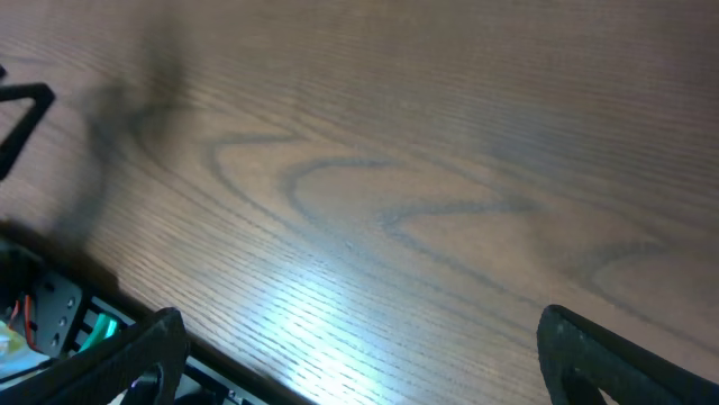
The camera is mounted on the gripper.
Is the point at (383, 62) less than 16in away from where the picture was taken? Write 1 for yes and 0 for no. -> 1
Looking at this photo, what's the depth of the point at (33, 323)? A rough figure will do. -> Around 14in
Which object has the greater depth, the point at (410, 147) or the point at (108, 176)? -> The point at (108, 176)
